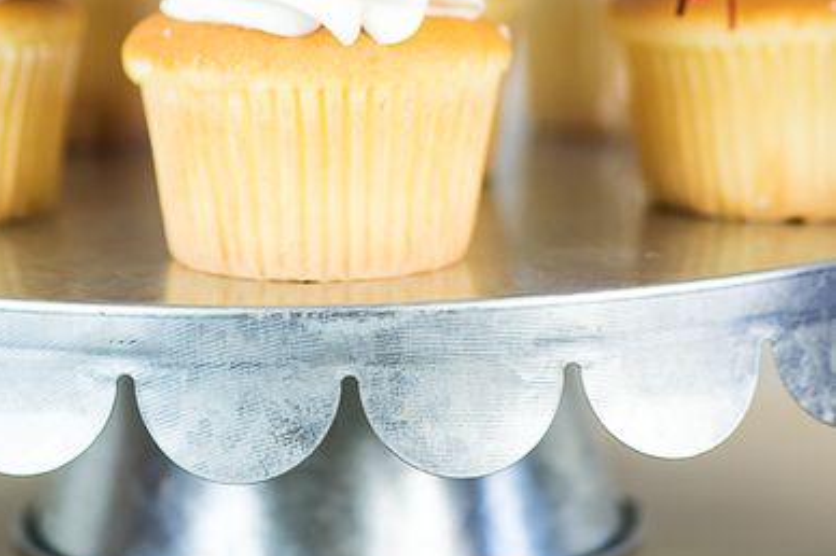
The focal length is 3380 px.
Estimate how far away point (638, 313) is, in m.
0.552
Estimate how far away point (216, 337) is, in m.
0.542
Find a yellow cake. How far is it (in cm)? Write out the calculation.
Location: (317, 143)
Opposite edges: (154, 139), (485, 151)
Size in pixels = √((485 − 154)² + (151 − 139)²) = 331 px
Physical size ≈ 5.8 cm
Depth = focal length × physical size / size in pixels = 3380 × 5.8 / 331 = 59.2 cm
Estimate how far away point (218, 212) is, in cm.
58.8
